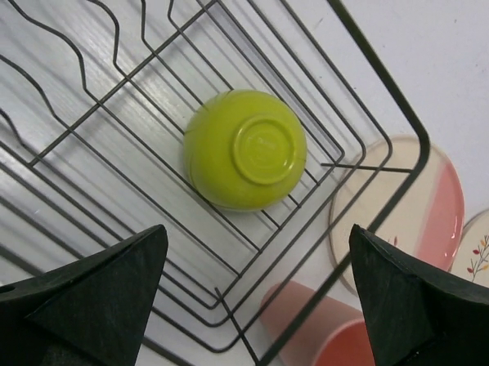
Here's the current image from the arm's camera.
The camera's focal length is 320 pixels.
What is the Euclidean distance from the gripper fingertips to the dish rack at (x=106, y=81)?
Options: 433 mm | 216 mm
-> 216 mm
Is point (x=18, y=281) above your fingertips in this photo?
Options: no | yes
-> no
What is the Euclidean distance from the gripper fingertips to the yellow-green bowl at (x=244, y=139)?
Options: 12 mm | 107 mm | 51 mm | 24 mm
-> 107 mm
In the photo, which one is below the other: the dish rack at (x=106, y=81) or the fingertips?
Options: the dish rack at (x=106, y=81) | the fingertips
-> the fingertips
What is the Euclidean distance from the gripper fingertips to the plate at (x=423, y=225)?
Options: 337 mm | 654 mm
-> 337 mm
